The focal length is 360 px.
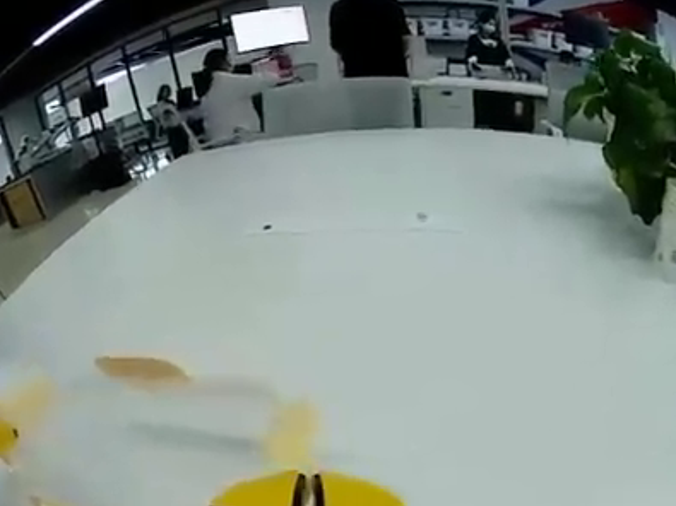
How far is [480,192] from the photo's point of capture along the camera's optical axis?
54.0 cm

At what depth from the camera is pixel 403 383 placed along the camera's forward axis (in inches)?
9.69

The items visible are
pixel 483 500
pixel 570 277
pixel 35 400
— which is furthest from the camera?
pixel 570 277

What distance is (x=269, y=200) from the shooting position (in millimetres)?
587

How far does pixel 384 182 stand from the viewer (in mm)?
606

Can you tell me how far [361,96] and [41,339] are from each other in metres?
0.938

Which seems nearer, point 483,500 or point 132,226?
point 483,500

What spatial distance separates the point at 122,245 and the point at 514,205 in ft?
2.059

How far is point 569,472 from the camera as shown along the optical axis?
0.529ft

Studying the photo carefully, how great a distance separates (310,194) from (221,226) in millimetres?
157

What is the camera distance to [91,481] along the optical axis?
0.580 ft

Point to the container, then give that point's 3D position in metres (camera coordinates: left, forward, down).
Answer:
(180, 407), at (0.121, 0.240, 0.118)

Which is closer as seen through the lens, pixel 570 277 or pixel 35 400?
pixel 35 400

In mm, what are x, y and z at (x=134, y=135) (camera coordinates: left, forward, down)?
(2588, 3983, -1618)

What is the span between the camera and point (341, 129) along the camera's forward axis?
1.009 meters

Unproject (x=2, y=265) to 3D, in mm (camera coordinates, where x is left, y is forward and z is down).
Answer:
(3154, 2306, -4)

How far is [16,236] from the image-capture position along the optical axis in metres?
3.001

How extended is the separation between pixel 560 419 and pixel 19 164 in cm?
530.6
